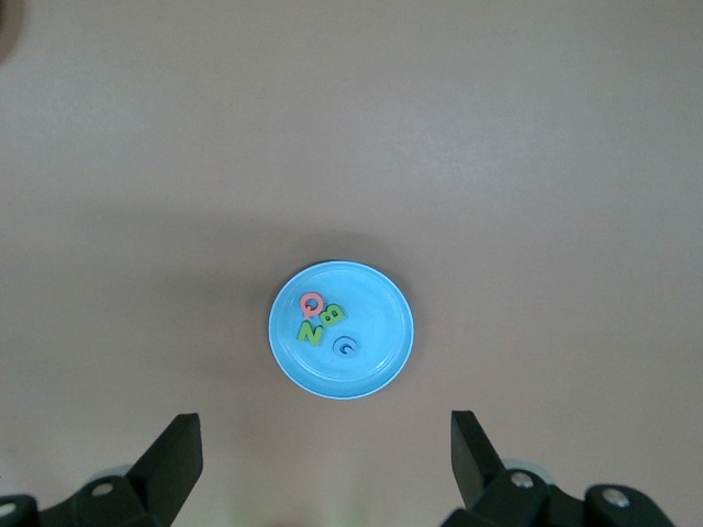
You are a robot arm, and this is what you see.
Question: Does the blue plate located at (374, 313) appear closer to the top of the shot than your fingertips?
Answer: yes

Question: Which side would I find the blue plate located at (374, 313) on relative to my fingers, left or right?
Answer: right

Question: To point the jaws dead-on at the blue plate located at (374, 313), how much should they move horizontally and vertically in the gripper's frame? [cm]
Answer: right by 4.2 centimeters, then down by 5.6 centimeters

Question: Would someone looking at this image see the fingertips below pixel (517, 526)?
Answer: no

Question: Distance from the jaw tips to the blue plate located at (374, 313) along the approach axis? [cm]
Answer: 42.3 centimeters

